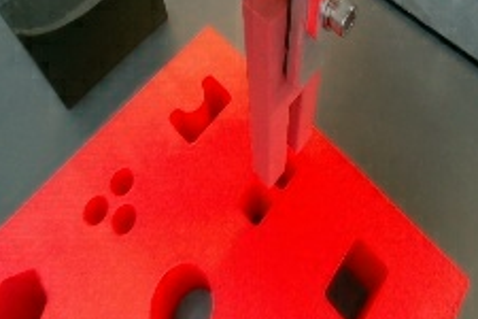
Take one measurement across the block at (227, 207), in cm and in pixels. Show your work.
Actual size ~ 24.0 cm
Edge pixels: (22, 207), (396, 207)
Apparent size = 396 - 22 = 374 px
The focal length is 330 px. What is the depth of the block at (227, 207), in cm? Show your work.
Distance from the camera = focal length * actual size / apparent size = 330 * 24.0 / 374 = 21.2 cm
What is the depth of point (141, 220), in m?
0.208
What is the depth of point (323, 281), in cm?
19.2
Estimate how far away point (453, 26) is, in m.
0.323
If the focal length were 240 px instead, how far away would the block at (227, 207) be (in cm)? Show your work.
Distance from the camera = focal length * actual size / apparent size = 240 * 24.0 / 374 = 15.4 cm
